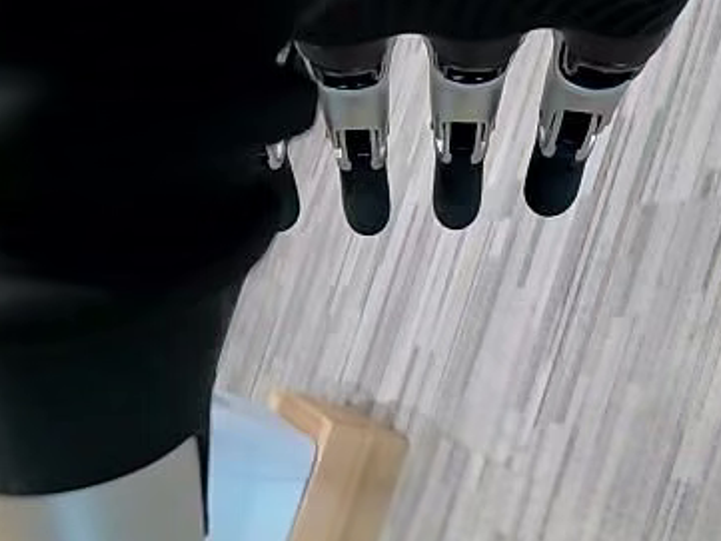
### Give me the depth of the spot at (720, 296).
About 0.649 metres from the camera.

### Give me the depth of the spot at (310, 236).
About 1.675 metres from the camera.

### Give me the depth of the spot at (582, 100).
About 0.131 metres from the camera.

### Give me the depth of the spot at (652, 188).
About 0.772 metres from the camera.

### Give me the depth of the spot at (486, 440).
About 0.890 metres from the camera.

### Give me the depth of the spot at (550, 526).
About 0.748 metres from the camera.

